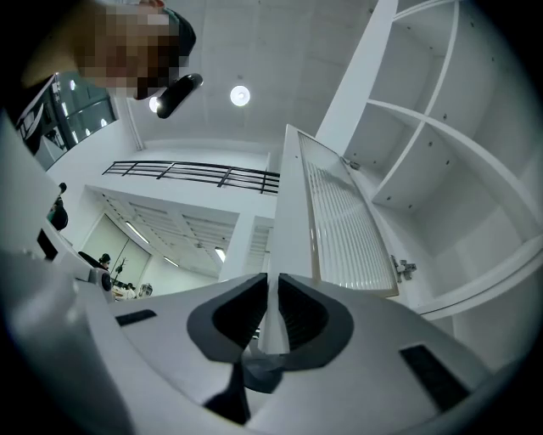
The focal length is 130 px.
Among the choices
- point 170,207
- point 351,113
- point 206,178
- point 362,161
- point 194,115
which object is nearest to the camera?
point 362,161

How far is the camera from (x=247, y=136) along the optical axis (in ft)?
12.73

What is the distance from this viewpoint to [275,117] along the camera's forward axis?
343.1 centimetres

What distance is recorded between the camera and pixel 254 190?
8.827 ft

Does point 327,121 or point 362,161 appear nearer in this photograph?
point 362,161

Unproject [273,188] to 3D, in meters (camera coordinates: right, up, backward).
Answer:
(0.048, 0.573, -2.813)

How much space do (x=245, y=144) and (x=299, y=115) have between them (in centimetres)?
197.4

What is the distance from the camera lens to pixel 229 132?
3772 millimetres

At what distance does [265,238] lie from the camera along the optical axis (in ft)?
8.12

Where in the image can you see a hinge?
(406, 270)

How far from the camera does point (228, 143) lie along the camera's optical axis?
394.5 centimetres

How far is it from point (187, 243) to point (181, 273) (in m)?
2.01

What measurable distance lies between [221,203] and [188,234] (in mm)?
1940

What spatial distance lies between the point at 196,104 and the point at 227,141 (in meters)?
1.70

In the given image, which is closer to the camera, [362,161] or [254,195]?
[362,161]

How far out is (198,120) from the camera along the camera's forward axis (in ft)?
11.26

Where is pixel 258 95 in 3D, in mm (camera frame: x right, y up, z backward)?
(-386, 3490, -2977)

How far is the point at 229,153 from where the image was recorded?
406.0cm
